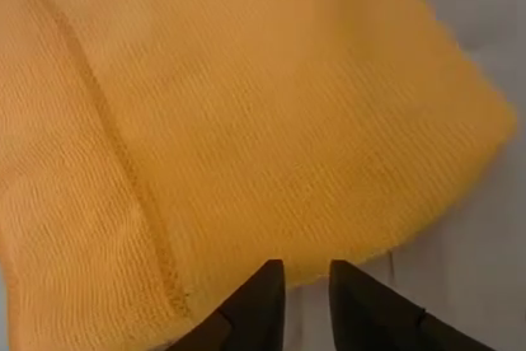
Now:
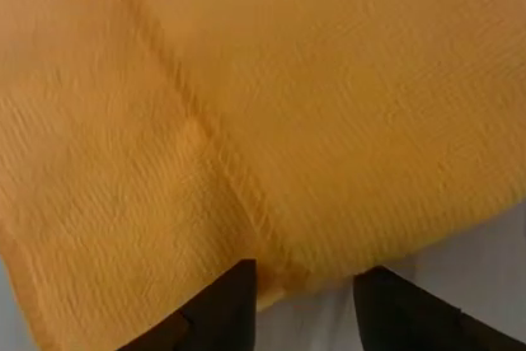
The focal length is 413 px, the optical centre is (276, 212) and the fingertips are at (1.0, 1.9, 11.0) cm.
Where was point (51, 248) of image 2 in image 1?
[37, 283]
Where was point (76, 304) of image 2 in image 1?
[40, 325]
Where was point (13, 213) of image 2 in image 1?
[20, 257]
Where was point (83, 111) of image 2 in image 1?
[74, 189]
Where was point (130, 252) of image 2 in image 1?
[85, 284]
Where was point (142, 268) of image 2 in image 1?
[92, 297]
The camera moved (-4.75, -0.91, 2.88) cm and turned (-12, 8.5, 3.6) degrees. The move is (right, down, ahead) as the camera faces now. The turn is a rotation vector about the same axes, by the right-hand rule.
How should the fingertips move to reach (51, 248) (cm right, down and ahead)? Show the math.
In image 1: (37, 283)
Lens distortion: small
With the camera's turn undone = (37, 283) rotated by (12, -8.5, -3.6) degrees = (-45, 217)
Parallax in x = -45 − 51 = -96 px
Pixels from centre = -45 − 276 = -321 px
Depth = (focal length × move right − pixels from centre × move ahead) / parallax = (413 × (-4.75) − (-321) × 2.88) / (-96) = (-1961.75 − (-924.48)) / (-96) = -1037.27 / (-96) = 10.8 cm
Right of the camera = (x − centre x) × depth / focal length = (51 − 276) × 10.8 / 413 = -5.9 cm
Down from the camera = (y − centre y) × depth / focal length = (248 − 212) × 10.8 / 413 = 0.9 cm
Offset = (right, down, depth) − fingertips = (-5.9, 0.9, 10.8) − (1.0, 1.9, 11.0) = (-6.9, -1.0, -0.2) cm
Between the fingers? no
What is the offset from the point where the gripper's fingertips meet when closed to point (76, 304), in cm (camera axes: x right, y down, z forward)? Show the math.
In image 1: (40, 325)
Lens distortion: small
With the camera's turn undone = (40, 325) rotated by (12, -8.5, -3.6) degrees = (-32, 260)
Parallax in x = -32 − 76 = -108 px
Pixels from centre = -32 − 276 = -308 px
Depth = (focal length × move right − pixels from centre × move ahead) / parallax = (413 × (-4.75) − (-308) × 2.88) / (-108) = (-1961.75 − (-887.04)) / (-108) = -1074.71 / (-108) = 10.0 cm
Right of the camera = (x − centre x) × depth / focal length = (76 − 276) × 10.0 / 413 = -4.8 cm
Down from the camera = (y − centre y) × depth / focal length = (304 − 212) × 10.0 / 413 = 2.2 cm
Offset = (right, down, depth) − fingertips = (-4.8, 2.2, 10.0) − (1.0, 1.9, 11.0) = (-5.8, 0.3, -1.0) cm
Between the fingers? no
